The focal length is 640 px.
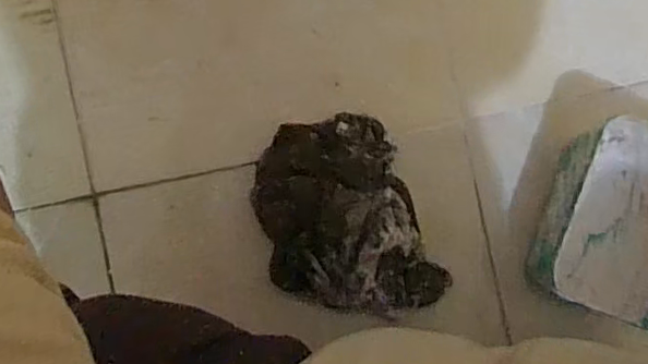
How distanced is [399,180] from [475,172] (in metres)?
0.094

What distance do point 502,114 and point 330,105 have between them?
7.80 inches

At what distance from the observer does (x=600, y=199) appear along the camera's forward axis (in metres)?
0.734

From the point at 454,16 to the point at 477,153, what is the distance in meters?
0.156

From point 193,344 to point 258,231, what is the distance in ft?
0.905

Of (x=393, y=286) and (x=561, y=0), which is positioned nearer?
(x=393, y=286)

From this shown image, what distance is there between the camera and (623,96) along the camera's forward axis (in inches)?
29.65

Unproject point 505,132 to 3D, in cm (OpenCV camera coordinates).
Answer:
(20.8, -5.7, 72.9)

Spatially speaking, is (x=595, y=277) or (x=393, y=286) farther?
(x=595, y=277)

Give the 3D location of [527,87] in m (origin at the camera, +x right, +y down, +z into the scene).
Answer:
(0.233, -0.108, 0.729)

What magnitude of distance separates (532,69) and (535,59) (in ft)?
0.037

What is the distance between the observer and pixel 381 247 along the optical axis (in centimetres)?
64.7

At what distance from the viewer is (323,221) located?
66.0 centimetres

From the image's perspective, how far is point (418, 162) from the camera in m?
0.723

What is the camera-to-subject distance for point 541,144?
737mm

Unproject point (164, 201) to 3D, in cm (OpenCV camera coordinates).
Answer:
(-17.1, 2.0, 68.2)

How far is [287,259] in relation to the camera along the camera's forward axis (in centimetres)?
66.5

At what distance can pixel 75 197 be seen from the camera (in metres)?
0.667

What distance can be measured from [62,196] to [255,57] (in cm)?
25.3

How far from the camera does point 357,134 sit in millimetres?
673
